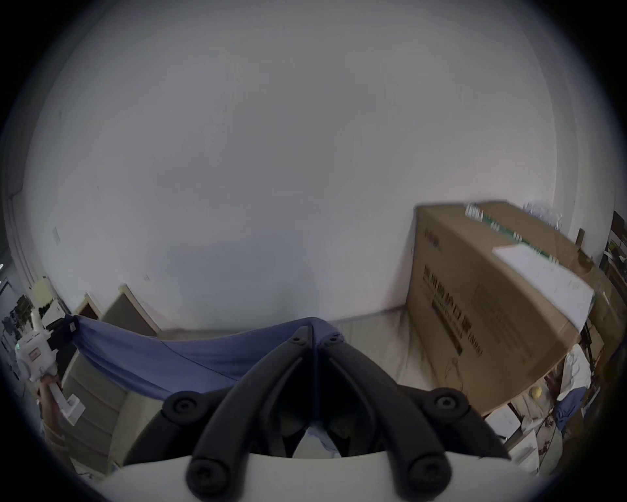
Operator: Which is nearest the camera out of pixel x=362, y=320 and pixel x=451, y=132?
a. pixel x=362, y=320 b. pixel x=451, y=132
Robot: b
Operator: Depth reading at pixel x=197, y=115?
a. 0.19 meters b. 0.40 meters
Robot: b
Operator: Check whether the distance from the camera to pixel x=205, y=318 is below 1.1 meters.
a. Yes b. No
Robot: a
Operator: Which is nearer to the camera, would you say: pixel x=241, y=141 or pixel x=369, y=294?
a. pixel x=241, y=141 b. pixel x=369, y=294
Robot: a
